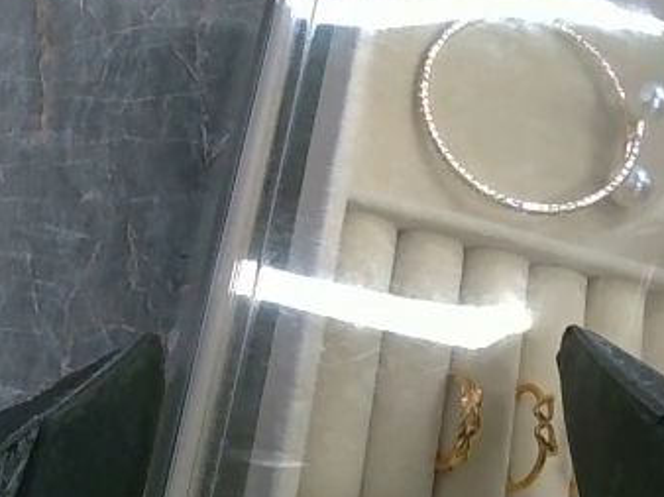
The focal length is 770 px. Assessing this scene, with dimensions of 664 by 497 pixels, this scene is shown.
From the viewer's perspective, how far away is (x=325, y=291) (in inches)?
5.72

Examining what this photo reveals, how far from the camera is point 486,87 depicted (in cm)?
18.4

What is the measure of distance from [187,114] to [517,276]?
5.11 inches

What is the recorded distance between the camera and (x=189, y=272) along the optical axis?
237 millimetres

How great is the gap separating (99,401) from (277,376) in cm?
3.6

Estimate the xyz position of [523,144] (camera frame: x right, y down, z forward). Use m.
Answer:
(0.046, -0.025, 0.182)

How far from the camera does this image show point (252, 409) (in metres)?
0.140

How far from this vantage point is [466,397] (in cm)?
15.5

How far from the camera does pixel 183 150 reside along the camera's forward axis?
0.807 feet

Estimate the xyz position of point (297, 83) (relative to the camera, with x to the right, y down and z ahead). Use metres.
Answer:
(-0.007, -0.033, 0.157)

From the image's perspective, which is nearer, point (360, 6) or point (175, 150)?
point (360, 6)

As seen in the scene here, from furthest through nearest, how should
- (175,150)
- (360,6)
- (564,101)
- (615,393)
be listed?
1. (175,150)
2. (564,101)
3. (360,6)
4. (615,393)

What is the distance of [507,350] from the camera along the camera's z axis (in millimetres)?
160

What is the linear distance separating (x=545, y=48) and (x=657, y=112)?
33 mm

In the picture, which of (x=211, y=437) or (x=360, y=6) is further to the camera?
(x=360, y=6)

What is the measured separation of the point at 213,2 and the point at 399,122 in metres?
0.115

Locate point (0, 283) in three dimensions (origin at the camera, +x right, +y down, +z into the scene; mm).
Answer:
(-93, 10, 222)

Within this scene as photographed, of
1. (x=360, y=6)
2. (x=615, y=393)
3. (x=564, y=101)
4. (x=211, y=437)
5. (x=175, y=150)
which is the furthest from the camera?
(x=175, y=150)

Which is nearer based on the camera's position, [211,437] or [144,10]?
[211,437]

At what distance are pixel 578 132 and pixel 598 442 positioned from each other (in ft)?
0.291

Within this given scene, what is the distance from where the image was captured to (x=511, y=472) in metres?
0.154

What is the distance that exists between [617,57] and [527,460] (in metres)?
0.106

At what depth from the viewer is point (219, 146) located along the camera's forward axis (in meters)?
0.250
